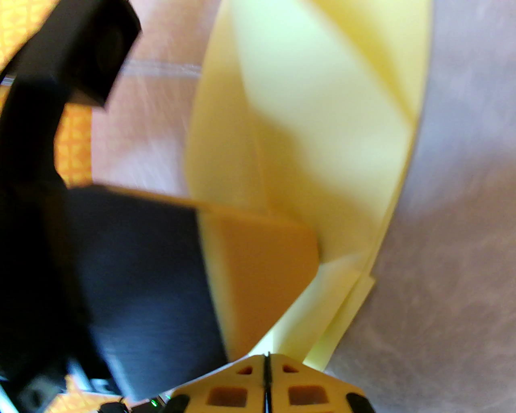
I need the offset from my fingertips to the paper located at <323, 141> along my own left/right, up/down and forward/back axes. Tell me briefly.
Estimate: 0.6 inches right, 2.8 inches up and 0.8 inches forward.

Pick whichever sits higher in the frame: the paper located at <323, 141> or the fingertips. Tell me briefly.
In the frame, the paper located at <323, 141> appears higher than the fingertips.

